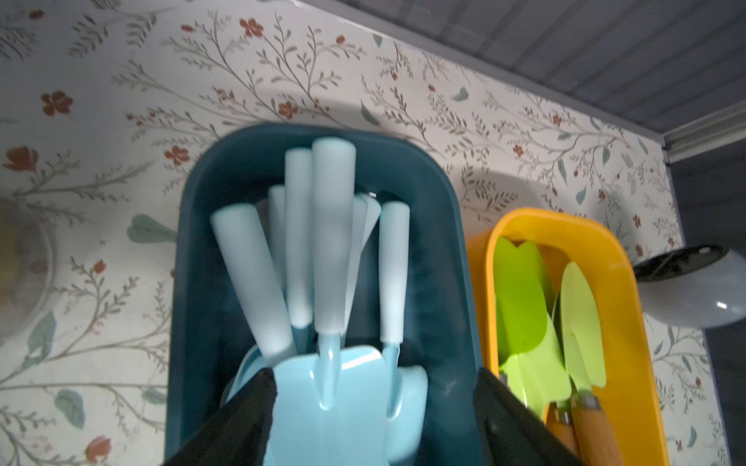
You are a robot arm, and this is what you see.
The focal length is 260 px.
Query: From the tips of the fingers, how far forward along the approach axis is the blue box @ (444, 241)? In mm, please.
Result: 104
Query: Estimate the left/right move needed to align the gripper with the blue box @ (444, 241). In mm, please.
Result: right by 52
